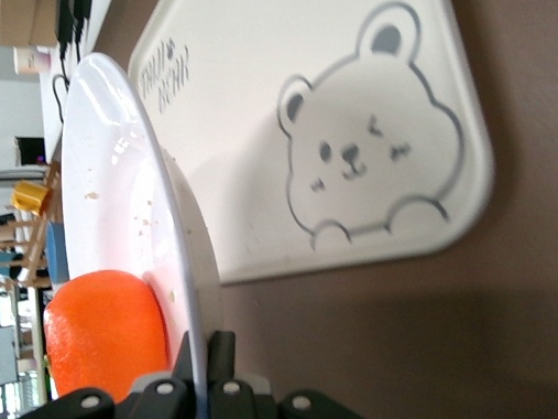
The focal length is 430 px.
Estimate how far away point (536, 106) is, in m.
0.145
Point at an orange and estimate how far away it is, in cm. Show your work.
Position in the image: (102, 321)
Endpoints: (46, 346), (163, 327)
Span in the image = sqrt((163 - 46)^2 + (346 - 327)^2) = 119 px
Actual span ≈ 5.5 cm
Depth = focal length * actual span / span in the image = 430 * 5.5 / 119 = 19.9 cm
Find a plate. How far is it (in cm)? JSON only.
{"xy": [132, 219], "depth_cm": 25.4}
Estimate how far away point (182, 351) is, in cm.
14.1
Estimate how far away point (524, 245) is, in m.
0.151
